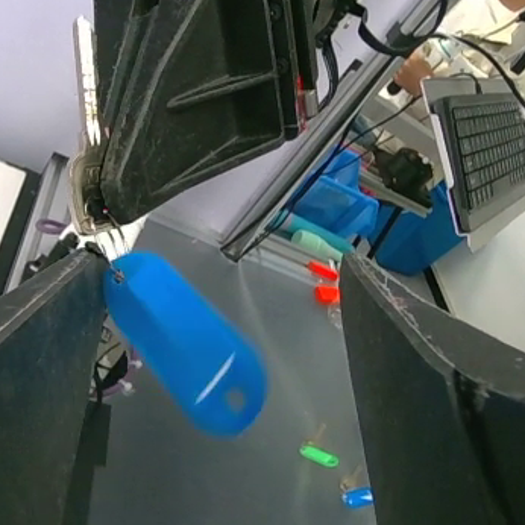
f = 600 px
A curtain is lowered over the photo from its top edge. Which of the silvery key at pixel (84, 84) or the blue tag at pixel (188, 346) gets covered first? The silvery key
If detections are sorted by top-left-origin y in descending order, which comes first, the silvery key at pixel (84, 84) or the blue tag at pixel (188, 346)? The blue tag
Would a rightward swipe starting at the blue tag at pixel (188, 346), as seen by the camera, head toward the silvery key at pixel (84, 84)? No
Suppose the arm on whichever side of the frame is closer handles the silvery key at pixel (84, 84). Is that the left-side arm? Yes
